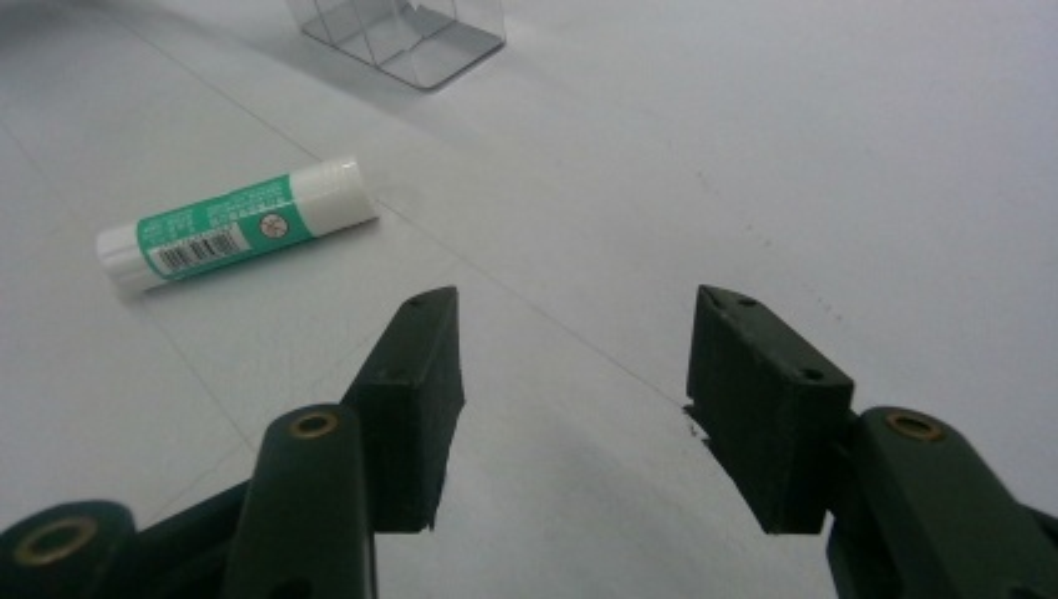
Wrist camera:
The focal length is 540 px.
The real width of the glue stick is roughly 0.9 inches.
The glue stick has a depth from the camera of 7.8 inches.
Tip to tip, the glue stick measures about 3.7 inches.
